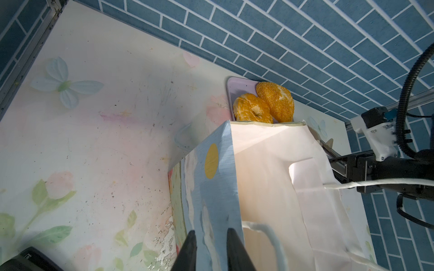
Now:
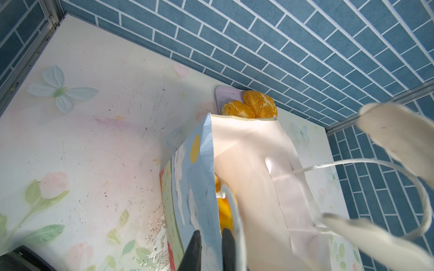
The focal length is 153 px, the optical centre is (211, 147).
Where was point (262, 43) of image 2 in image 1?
[282, 27]
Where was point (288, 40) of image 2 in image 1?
[312, 24]
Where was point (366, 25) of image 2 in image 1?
[410, 4]
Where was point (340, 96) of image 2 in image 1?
[367, 87]
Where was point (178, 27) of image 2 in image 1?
[187, 11]
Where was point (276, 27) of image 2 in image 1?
[299, 8]
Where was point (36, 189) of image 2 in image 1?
[42, 189]
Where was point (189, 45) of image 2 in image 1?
[199, 32]
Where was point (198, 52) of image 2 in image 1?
[210, 39]
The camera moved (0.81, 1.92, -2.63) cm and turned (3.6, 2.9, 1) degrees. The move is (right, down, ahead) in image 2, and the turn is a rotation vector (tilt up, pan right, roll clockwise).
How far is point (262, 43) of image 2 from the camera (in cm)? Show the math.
In image 1: (282, 27)
Lens distortion: small, but non-square pixels can throw off triangulation
Estimated depth: about 46.0 cm
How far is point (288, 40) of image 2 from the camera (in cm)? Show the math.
In image 1: (312, 24)
Lens distortion: small, but non-square pixels can throw off triangulation
Estimated depth: about 45.4 cm
